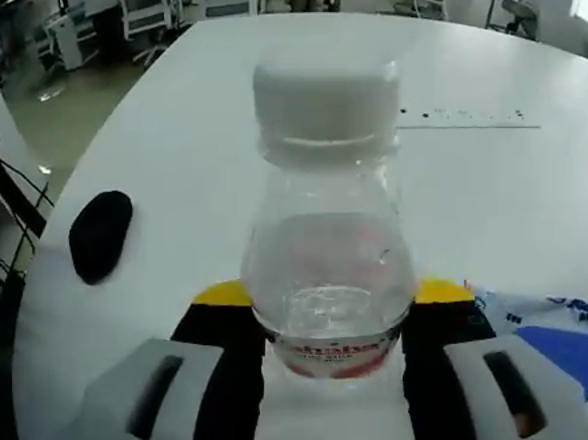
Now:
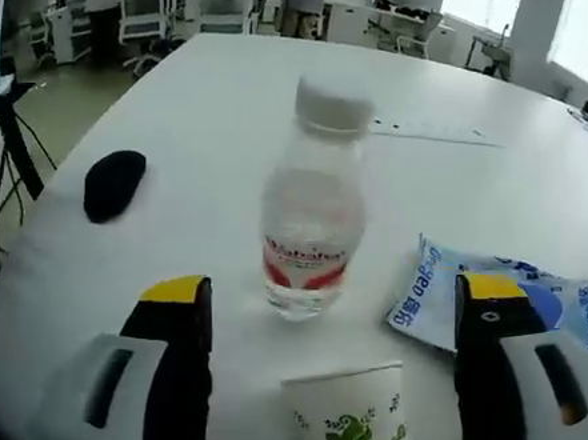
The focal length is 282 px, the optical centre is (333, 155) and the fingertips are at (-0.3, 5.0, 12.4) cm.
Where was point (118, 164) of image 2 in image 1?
[100, 215]
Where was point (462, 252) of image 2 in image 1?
[510, 296]
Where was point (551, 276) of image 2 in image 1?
out of view
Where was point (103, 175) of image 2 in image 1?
[86, 230]
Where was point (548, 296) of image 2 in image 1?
out of view
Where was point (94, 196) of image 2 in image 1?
[80, 257]
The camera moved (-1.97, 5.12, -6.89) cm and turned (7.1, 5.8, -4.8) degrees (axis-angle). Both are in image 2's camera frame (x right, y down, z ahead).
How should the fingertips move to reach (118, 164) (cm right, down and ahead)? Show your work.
Same point in image 1: (100, 215)
Lens distortion: too large to triangulate
Estimated depth ≈ 24.0 cm
Right of the camera ≈ -23.5 cm
Down from the camera ≈ 1.0 cm
From the fingertips = (right, down, depth) - fingertips = (-23.5, 1.0, 24.0) - (-0.3, 5.0, 12.4) = (-23.2, -4.0, 11.6) cm
Is that point where the fingertips would close? no
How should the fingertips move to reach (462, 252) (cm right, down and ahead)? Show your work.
Same point in image 1: (510, 296)
Lens distortion: too large to triangulate
Estimated depth ≈ 24.6 cm
Right of the camera ≈ 12.7 cm
Down from the camera ≈ 9.6 cm
From the fingertips = (right, down, depth) - fingertips = (12.7, 9.6, 24.6) - (-0.3, 5.0, 12.4) = (13.0, 4.6, 12.2) cm
Is that point where the fingertips would close? no
